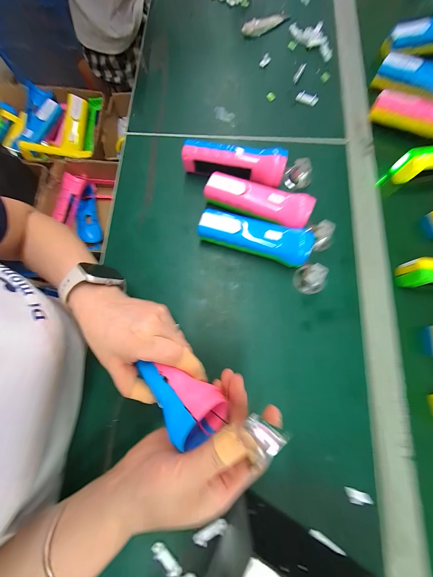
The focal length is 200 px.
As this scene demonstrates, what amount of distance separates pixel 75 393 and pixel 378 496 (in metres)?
0.396

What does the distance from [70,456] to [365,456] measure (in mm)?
373

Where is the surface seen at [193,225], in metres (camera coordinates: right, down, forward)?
(-0.037, -0.100, 0.323)

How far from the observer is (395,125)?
32.9 cm

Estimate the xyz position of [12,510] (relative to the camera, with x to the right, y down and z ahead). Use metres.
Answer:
(-0.157, 0.171, 0.155)

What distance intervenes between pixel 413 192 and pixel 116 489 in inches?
22.77

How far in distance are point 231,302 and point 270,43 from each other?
1.715 ft

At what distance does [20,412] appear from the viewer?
15.8cm

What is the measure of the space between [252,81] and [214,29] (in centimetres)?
20.8

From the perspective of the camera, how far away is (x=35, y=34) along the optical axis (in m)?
0.808

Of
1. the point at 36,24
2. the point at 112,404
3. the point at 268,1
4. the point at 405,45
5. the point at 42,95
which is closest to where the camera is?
the point at 112,404

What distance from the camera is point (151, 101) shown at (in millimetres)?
568

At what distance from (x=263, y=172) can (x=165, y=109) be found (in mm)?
498

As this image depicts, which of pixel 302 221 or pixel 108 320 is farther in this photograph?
pixel 302 221

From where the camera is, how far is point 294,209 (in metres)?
0.277

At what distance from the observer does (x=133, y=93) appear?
0.574 metres

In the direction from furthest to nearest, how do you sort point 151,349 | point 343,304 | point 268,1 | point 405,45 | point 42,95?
point 42,95 → point 268,1 → point 405,45 → point 343,304 → point 151,349

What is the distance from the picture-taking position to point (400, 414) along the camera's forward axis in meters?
0.265

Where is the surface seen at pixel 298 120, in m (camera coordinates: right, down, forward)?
(0.156, -0.321, 0.384)

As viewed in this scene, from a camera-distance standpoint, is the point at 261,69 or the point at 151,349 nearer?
the point at 151,349

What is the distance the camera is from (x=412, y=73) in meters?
0.335

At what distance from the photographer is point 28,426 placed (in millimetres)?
164

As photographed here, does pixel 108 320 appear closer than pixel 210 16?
Yes
